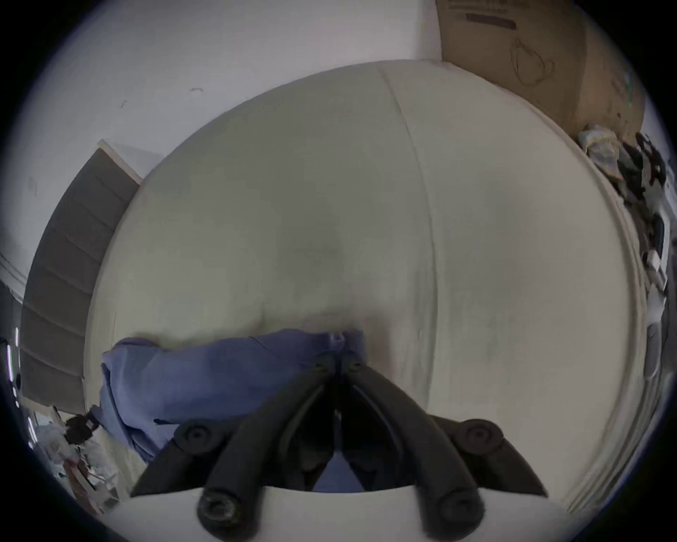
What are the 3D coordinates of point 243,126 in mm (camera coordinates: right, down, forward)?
(-210, -320, 336)

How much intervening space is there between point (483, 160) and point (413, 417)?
0.229 m

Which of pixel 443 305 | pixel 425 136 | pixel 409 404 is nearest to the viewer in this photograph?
pixel 409 404

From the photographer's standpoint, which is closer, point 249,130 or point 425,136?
point 425,136

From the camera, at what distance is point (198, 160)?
340 mm

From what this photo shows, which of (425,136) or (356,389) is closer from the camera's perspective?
(356,389)

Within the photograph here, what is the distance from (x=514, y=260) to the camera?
13.0cm

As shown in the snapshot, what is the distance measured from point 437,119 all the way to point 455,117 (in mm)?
31

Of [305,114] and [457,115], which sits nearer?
[457,115]

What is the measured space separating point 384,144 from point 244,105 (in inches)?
24.67

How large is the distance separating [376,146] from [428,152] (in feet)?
0.192

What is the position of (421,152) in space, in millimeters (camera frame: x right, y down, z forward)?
(87, -124, 173)

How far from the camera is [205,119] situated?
20.97 inches

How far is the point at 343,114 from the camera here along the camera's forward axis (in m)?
0.234

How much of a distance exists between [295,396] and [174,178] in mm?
569

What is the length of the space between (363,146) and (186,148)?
0.659 metres

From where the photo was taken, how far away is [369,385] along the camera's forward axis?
0.072 m

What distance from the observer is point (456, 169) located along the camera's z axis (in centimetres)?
15.8

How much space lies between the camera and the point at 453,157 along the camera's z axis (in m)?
0.162

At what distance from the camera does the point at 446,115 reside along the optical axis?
18.7 cm

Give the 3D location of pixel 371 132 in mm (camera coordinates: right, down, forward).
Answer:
(40, -167, 202)

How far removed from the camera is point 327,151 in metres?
0.211

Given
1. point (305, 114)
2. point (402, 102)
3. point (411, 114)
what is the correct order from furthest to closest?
point (305, 114) → point (402, 102) → point (411, 114)
